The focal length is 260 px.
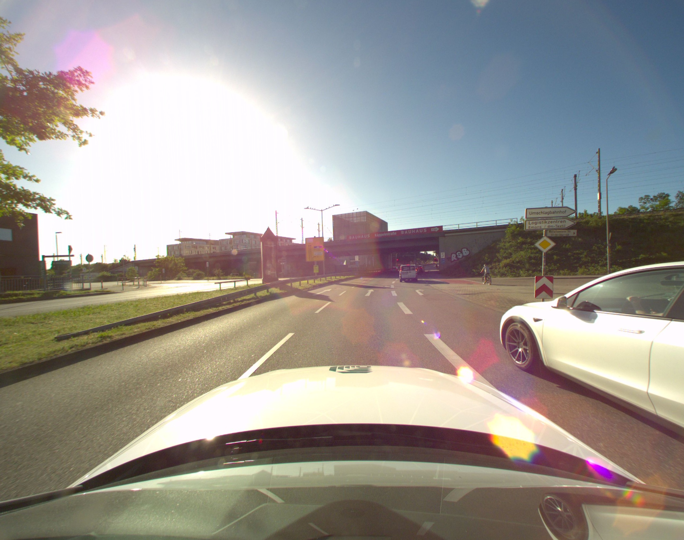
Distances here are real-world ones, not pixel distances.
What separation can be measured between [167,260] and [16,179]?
71201 mm

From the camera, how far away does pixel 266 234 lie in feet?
78.8

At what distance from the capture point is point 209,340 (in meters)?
5.73

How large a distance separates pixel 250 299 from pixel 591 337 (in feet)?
39.5

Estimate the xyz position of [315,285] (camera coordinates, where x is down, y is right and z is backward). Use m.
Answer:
(1.52, -2.90, -23.76)

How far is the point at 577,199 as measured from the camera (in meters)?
40.4

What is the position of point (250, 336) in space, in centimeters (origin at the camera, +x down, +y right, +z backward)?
(159, -229, -606)

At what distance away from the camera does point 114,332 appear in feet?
19.2

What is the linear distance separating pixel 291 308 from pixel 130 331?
209 inches

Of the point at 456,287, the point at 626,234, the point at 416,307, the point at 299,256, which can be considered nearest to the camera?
the point at 416,307

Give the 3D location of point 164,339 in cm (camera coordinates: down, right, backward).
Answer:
(160, -416, -583)

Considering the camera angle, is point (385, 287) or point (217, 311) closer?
point (217, 311)

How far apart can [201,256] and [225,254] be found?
1135cm

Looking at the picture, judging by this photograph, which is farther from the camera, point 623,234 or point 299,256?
point 299,256

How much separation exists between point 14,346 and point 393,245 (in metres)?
45.7

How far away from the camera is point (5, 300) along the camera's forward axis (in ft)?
41.1

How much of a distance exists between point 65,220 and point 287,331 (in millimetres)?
5916

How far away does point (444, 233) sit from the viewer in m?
40.8

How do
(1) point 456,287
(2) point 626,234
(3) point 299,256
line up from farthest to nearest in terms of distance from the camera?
(3) point 299,256 → (2) point 626,234 → (1) point 456,287

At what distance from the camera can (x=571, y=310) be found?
2.81m

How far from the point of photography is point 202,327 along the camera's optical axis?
7.04 meters

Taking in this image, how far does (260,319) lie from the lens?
8.11 m

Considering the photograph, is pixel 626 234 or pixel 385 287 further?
pixel 626 234
